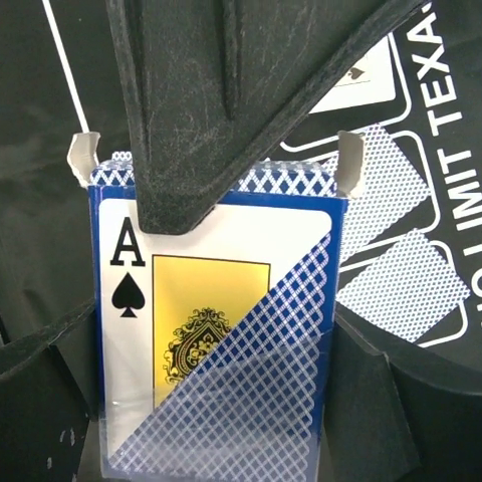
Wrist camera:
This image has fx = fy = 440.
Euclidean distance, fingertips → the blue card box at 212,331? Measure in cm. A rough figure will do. Roughly 3 cm
